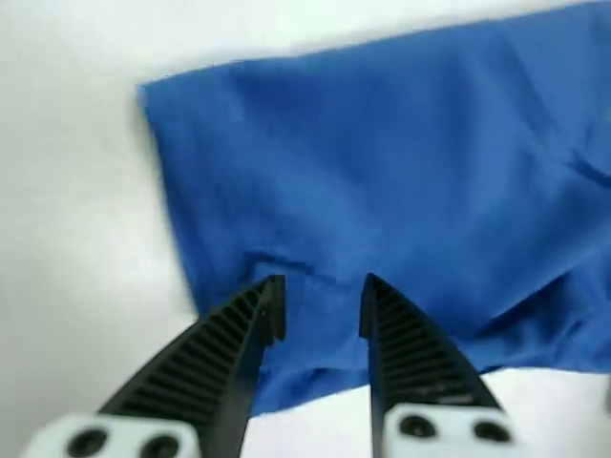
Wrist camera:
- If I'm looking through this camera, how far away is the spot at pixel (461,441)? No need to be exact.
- about 3in
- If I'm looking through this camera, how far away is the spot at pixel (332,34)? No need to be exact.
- about 6in
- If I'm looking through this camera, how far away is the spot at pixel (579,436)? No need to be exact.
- about 8in
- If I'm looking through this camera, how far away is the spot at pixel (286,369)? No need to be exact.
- about 8in
